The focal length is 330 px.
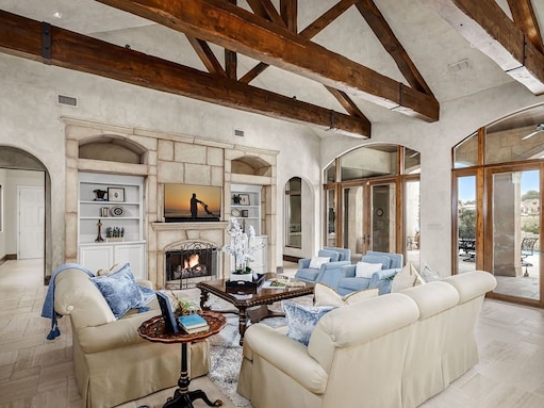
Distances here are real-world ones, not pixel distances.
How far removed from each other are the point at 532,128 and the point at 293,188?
628 cm

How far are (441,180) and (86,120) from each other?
6.53 m

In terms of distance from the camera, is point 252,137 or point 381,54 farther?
point 252,137

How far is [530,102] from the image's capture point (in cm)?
497

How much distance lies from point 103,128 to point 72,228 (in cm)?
182

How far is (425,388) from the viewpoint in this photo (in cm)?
243

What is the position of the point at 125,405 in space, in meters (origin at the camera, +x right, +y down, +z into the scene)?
(-1.11, 1.53, 2.56)

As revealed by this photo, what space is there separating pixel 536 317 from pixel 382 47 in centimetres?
486

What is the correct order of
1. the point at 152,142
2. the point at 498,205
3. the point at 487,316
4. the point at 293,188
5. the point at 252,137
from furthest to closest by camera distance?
the point at 293,188 → the point at 252,137 → the point at 152,142 → the point at 498,205 → the point at 487,316

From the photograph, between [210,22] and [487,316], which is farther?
[487,316]

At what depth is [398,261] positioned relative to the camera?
5321 millimetres

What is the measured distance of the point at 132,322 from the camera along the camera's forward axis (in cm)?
260

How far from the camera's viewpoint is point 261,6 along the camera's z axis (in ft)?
14.3

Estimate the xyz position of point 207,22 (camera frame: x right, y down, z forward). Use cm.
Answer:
(-62, -175, 329)

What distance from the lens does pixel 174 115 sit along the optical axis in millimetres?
6852

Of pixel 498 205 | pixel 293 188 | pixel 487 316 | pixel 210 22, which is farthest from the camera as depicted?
pixel 293 188

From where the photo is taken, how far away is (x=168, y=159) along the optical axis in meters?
6.70

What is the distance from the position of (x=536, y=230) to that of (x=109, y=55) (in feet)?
21.9

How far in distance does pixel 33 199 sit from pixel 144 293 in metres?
8.98

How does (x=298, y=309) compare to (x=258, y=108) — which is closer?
(x=298, y=309)

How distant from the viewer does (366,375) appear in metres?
1.96

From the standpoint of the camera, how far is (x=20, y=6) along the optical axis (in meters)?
4.12

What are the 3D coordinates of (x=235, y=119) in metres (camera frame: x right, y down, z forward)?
(-0.80, -1.90, 7.61)
